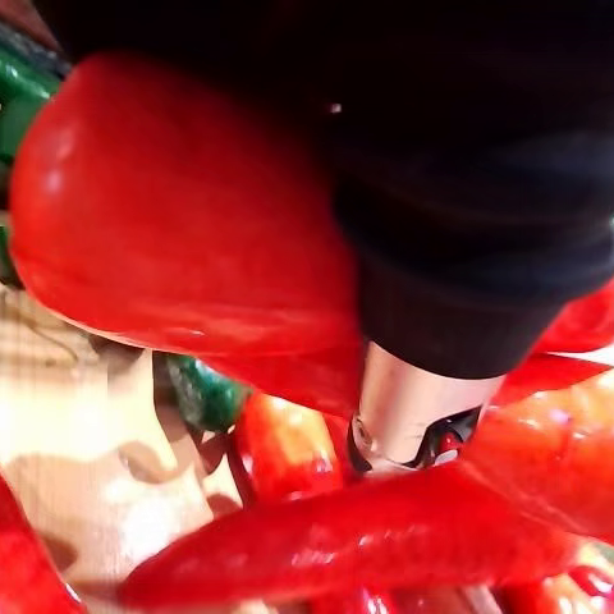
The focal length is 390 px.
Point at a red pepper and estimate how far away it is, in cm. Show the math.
Position in the image: (172, 218)
Edge pixels: (18, 152), (353, 286)
Span in the image = sqrt((353 - 18)^2 + (286 - 152)^2) = 361 px
Actual span ≈ 6.5 cm
Distance from the camera = focal length * actual span / span in the image = 390 * 6.5 / 361 = 7.0 cm
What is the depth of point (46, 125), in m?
0.07
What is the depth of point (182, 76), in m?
0.06
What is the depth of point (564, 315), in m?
0.09
